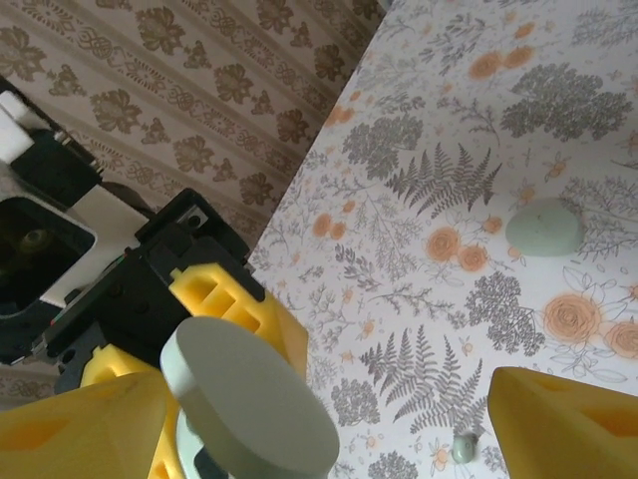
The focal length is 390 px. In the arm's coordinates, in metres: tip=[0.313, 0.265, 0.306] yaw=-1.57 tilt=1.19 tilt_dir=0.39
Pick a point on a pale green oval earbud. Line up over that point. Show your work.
Pale green oval earbud: at (544, 228)
Spot straight below the gripper: (615, 457)
Error right in the picture: about 0.018 m, ignoring height (the point only appears left of the landing spot because of the viewpoint)
Error up in the picture: about 0.169 m
Picture right, in the arm's axes = (cos(yaw), sin(yaw)) = (cos(-1.57), sin(-1.57)) = (0.001, -1.000)
Picture up, in the arm's axes = (-sin(yaw), cos(yaw)) = (1.000, 0.001)
Move = error right * picture right + error up * picture up = 0.018 * (0.001, -1.000) + 0.169 * (1.000, 0.001) = (0.169, -0.018) m
New position = tip + move = (0.313, 0.265) + (0.169, -0.018) = (0.482, 0.247) m
Distance to move = sqrt(0.169^2 + (-0.018)^2) = 0.170 m
Lined up before the move (within 0.02 m)? 0.170 >= 0.02, so no
